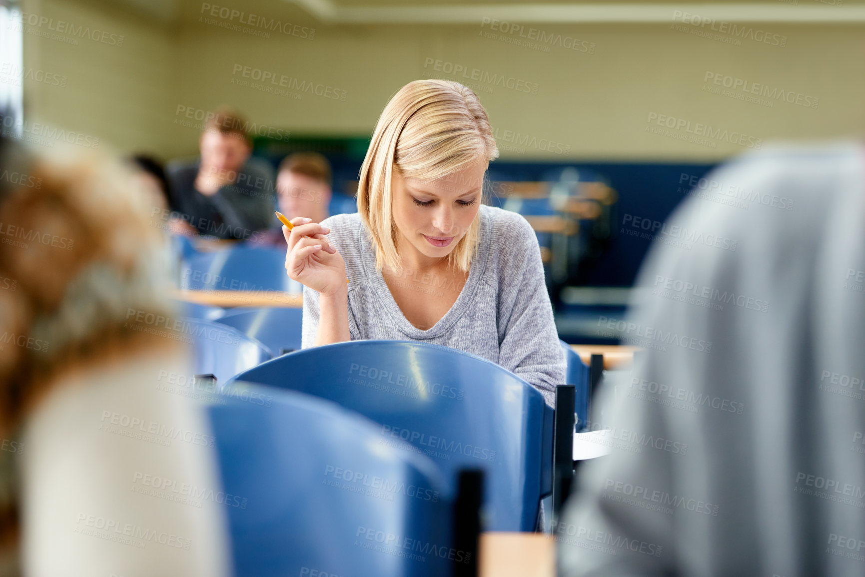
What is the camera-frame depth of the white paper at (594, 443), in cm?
210.8
